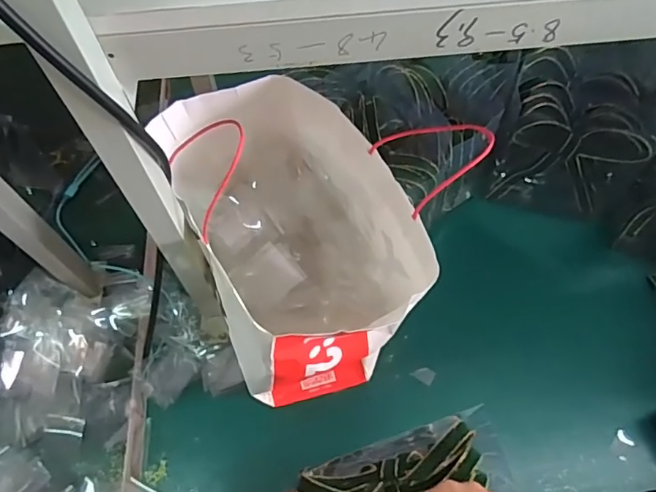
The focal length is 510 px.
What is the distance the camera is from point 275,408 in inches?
26.29

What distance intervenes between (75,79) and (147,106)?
0.67 meters

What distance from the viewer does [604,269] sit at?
763mm

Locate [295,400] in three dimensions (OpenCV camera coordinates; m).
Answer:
(-0.043, 0.203, 0.675)

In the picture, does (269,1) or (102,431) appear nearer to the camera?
(269,1)

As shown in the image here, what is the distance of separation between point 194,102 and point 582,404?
24.51 inches

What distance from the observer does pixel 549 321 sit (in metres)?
0.72

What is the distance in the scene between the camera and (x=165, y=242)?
1.742 ft

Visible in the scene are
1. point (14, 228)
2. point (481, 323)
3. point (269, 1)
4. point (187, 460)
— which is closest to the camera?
point (269, 1)

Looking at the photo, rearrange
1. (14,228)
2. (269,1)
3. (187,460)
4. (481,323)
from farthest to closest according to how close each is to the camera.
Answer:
1. (481,323)
2. (187,460)
3. (14,228)
4. (269,1)

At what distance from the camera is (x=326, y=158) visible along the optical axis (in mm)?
706

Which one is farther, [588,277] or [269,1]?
[588,277]

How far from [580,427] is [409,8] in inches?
22.08

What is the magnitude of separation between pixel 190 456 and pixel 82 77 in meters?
0.49

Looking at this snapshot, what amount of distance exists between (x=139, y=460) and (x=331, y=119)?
0.49 metres

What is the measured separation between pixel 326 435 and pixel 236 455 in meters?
0.12

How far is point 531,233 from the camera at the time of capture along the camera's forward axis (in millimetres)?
794

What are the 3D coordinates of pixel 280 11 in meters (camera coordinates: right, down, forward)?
(-0.032, -0.158, 0.345)

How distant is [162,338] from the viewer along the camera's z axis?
27.54 inches

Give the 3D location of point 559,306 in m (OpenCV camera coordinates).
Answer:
(0.328, 0.085, 0.731)

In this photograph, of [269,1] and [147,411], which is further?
[147,411]

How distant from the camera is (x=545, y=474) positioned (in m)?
0.62

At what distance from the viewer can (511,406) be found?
66.0 centimetres
